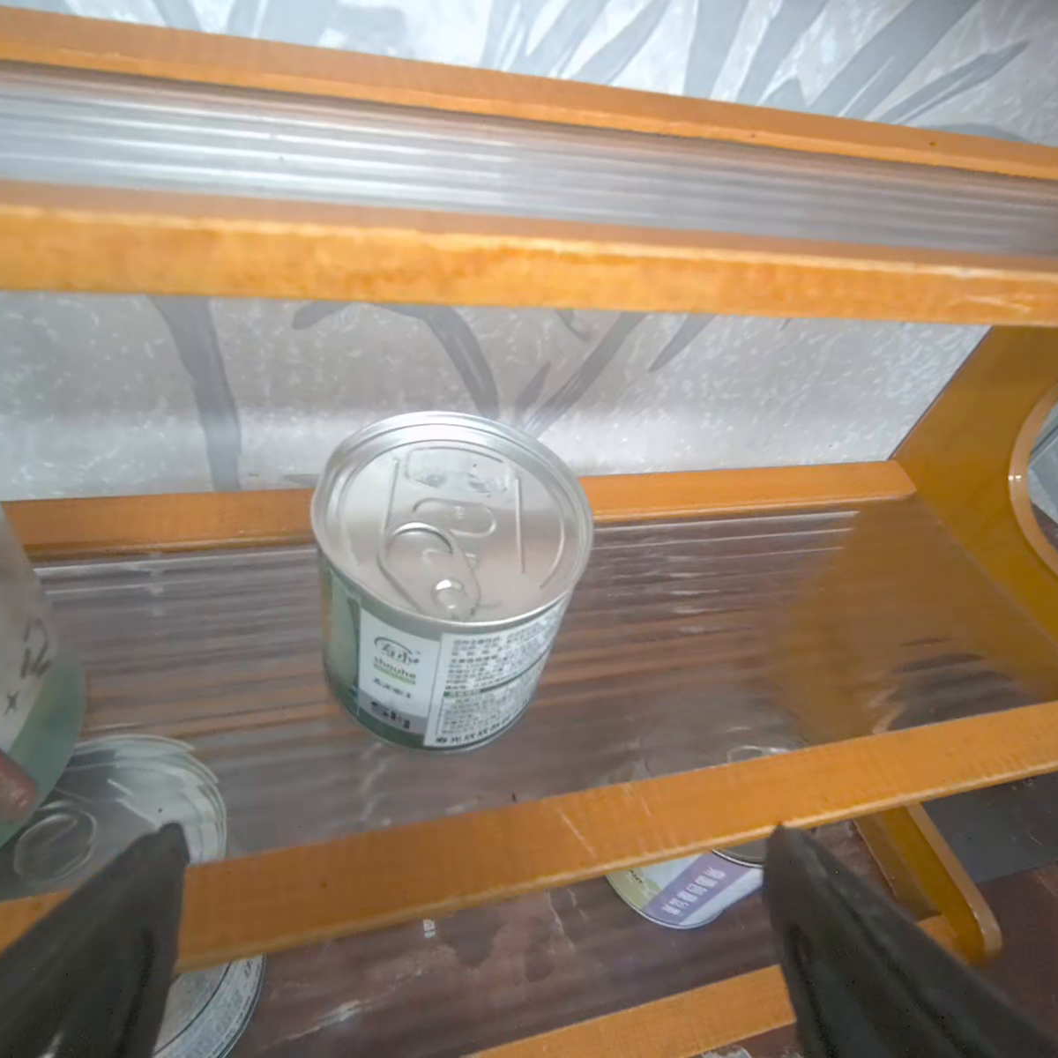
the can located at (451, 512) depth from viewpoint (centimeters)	16.0
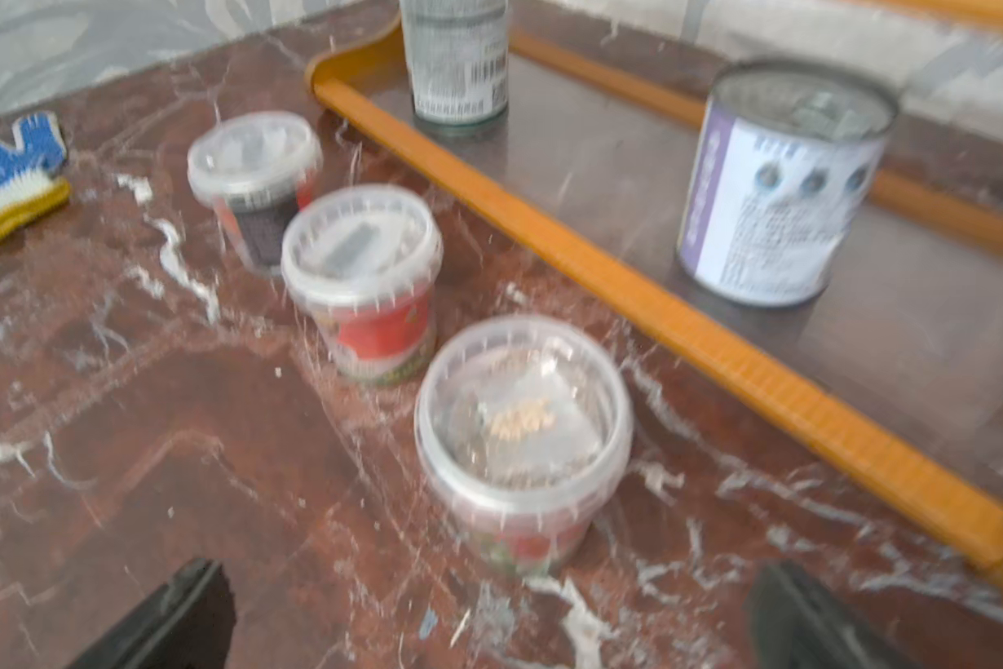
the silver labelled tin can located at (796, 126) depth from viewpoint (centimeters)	21.8
